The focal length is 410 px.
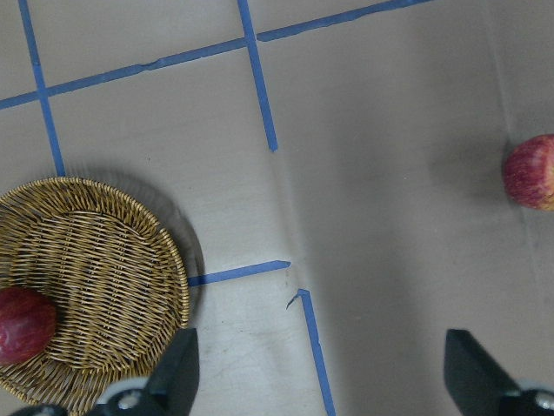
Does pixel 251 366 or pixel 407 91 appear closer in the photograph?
pixel 407 91

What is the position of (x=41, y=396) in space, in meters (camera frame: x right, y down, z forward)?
(-0.051, 0.041, 0.089)

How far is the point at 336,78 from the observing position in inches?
16.44

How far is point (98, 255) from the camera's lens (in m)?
0.45

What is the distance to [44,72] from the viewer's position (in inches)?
17.55

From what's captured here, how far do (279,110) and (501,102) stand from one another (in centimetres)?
22.4

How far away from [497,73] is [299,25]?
0.20 m

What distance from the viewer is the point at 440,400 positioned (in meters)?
0.43

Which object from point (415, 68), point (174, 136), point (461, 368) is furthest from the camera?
point (174, 136)

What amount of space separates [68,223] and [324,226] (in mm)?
278

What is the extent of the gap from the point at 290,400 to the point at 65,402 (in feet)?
1.27

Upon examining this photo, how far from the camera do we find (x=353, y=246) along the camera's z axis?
1.400 ft

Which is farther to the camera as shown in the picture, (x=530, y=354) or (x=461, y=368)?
(x=530, y=354)

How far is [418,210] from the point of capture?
41.8 cm

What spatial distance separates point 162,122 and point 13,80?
0.17 meters

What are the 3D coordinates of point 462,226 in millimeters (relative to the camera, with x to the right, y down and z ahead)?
(191, 19, 415)

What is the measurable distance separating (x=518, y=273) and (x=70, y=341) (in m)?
0.48

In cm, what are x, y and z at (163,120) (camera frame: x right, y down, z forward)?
(-12.2, -9.4, 43.8)

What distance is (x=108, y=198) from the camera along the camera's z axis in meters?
0.42

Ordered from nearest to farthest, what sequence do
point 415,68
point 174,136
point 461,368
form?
point 461,368 < point 415,68 < point 174,136

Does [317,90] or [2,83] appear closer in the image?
[317,90]

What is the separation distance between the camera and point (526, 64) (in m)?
0.40

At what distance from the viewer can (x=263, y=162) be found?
1.412ft
